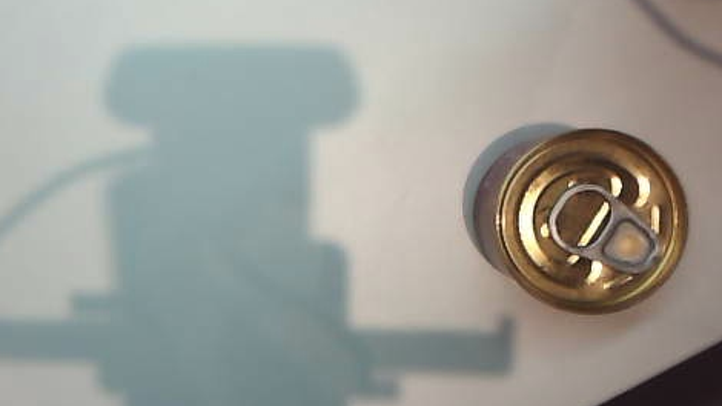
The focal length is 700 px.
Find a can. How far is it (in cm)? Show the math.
Pixel: (581, 212)
Edges: (579, 129), (579, 311)
Apparent span = 311 - 129 = 182 px
Actual span ≈ 5.4 cm
Distance = focal length × actual span / apparent span = 700 × 5.4 / 182 = 20.8 cm
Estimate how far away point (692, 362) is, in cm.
24.4
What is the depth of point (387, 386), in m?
0.249
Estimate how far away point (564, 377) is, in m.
0.243
